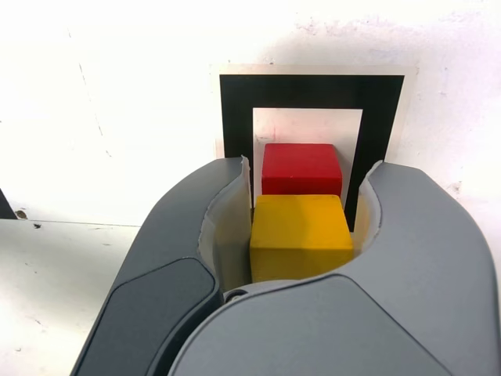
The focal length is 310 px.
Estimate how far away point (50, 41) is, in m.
0.17
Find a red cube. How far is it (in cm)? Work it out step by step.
Location: (296, 168)
Opposite edges: (262, 168), (341, 170)
Apparent span = sqrt((341 - 262)^2 + (170 - 168)^2) = 79 px
Actual span ≈ 4.0 cm
Distance = focal length * actual span / apparent span = 310 * 4.0 / 79 = 15.7 cm
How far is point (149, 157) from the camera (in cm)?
19.8
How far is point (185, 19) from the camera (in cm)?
15.3
